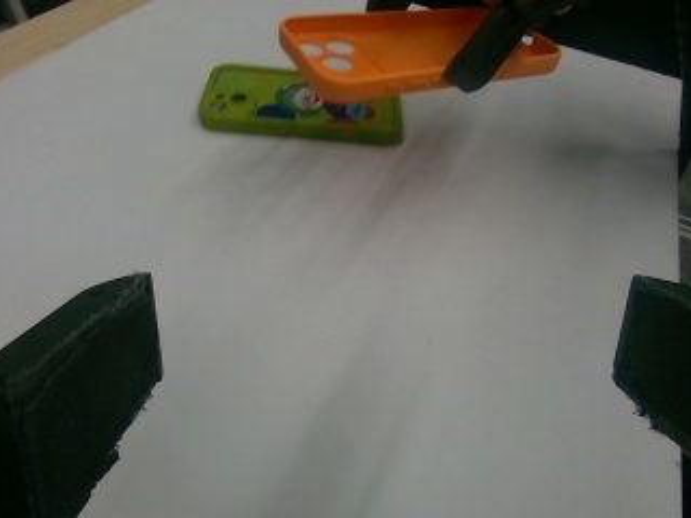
**Question:** Locate a green case with one point. It may not be in the frame, in which case answer n/a.
**Answer:** 266,106

**Question:** Estimate how far from the lens the orange case seen at 396,50 is. Answer in m. It may not be in the frame, in which case answer n/a.
**Answer:** 0.263 metres.

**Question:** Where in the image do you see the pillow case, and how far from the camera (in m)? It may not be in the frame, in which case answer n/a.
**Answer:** n/a

